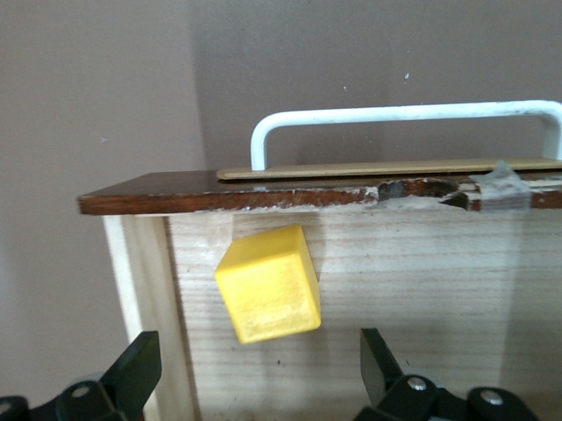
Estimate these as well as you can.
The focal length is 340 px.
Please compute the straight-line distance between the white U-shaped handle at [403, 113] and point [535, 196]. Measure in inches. Roughly 2.7 in
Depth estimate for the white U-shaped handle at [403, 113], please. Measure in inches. Roughly 6.8 in
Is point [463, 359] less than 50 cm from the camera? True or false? True
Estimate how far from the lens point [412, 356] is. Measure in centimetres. Roughly 24.8 cm
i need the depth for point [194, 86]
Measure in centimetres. Roughly 31.0 cm
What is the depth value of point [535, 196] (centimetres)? Roughly 14.4 cm
